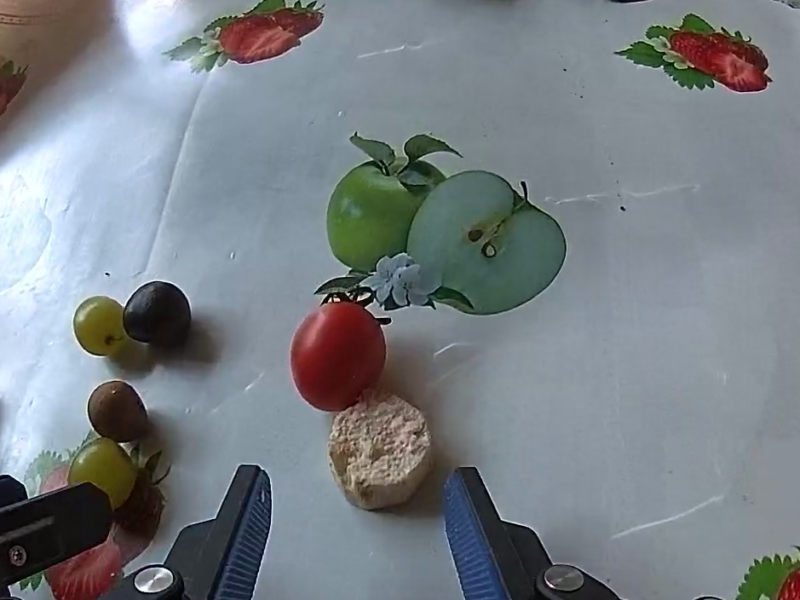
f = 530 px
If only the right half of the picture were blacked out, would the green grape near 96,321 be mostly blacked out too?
no
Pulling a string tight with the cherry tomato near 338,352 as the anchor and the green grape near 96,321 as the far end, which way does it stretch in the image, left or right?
left
